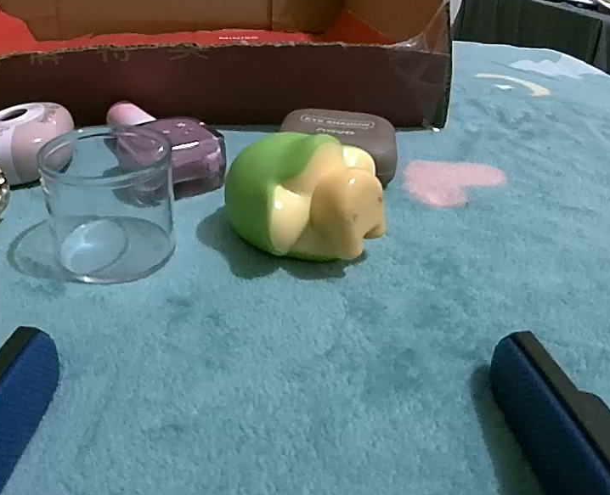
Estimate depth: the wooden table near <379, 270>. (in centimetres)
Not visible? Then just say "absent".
absent
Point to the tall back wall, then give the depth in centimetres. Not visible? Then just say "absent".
absent
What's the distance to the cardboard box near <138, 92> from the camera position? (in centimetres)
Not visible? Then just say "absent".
22.7 centimetres
